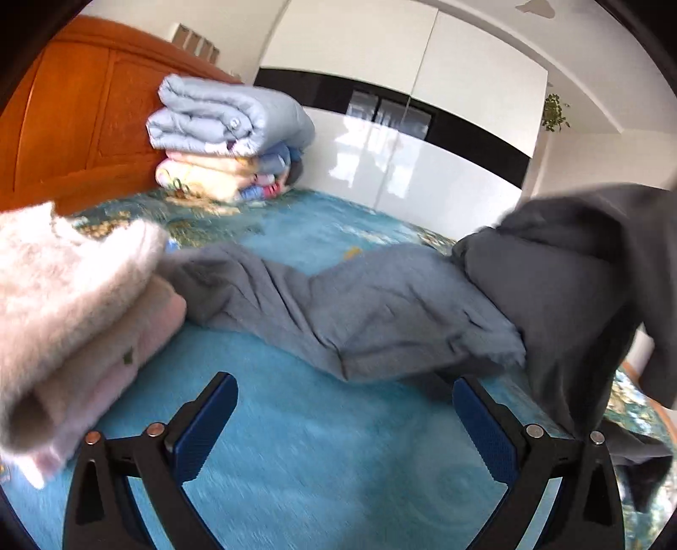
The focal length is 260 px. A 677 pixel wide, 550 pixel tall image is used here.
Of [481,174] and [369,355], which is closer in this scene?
[369,355]

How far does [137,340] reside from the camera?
165 mm

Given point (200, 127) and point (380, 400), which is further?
point (200, 127)

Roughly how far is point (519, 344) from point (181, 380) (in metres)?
0.369

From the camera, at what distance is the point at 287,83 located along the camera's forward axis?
128.1 centimetres

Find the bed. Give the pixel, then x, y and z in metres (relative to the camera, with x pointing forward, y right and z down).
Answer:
(322, 457), at (0.174, -0.015, 0.124)

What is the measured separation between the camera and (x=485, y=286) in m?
0.321

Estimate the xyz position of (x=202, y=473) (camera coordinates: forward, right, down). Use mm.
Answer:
(129, -96, 121)

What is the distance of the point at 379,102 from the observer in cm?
133.5

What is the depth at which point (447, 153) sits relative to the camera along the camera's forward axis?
145.9 centimetres

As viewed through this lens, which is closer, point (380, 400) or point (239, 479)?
point (239, 479)

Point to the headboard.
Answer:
[76, 127]

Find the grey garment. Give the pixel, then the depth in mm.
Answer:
(381, 305), 293 mm

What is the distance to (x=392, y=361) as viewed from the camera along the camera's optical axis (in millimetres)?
254

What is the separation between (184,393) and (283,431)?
0.091 meters

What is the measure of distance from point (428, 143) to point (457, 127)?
26.4 cm

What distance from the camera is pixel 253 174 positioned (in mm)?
782

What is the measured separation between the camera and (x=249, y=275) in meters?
0.321

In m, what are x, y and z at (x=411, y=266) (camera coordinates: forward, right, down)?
(0.360, 0.100, -0.042)

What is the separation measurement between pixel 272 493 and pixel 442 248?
1.083 metres
